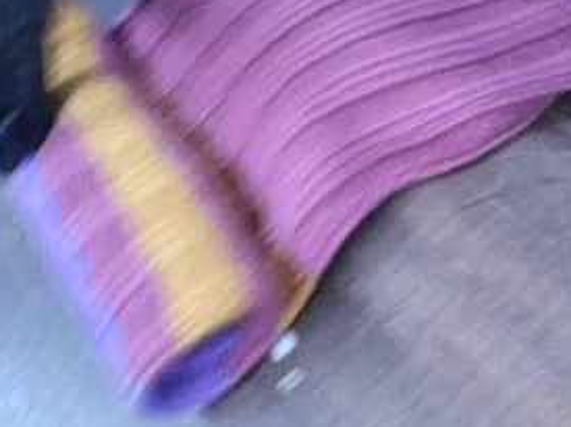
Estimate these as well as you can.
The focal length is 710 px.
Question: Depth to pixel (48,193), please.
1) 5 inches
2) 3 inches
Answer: 1)

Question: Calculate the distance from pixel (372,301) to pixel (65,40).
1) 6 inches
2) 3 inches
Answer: 2)

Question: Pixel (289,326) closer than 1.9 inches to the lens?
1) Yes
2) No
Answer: 2)

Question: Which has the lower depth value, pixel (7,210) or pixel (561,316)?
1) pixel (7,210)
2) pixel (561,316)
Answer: 2)

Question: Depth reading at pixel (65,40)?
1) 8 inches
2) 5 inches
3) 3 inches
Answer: 2)

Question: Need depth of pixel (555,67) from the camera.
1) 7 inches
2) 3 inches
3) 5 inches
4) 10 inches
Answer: 3)

